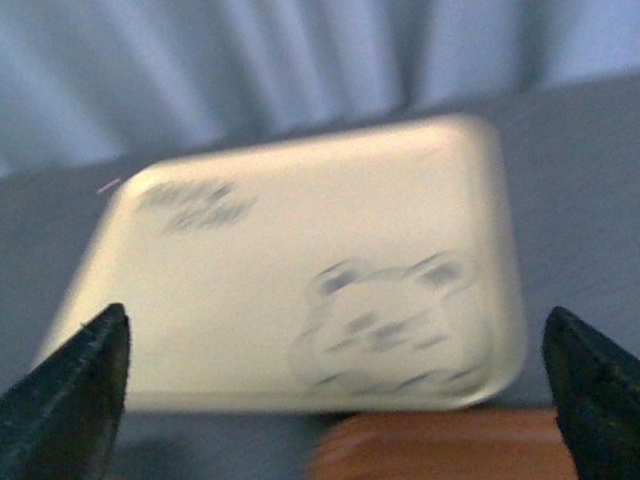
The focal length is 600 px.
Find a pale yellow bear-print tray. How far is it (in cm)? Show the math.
Pixel: (329, 272)
Edges: (57, 319), (512, 252)
Size in pixels = √((512 - 57)² + (319 - 252)²) = 460 px
Real size ≈ 32.6 cm
Depth = focal length · real size / size in pixels = 600 · 32.6 / 460 = 42.5 cm
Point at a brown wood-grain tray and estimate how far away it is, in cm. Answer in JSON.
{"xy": [470, 474], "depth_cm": 27.9}
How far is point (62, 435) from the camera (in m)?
0.07
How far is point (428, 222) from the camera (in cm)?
39.6
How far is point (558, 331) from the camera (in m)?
0.10
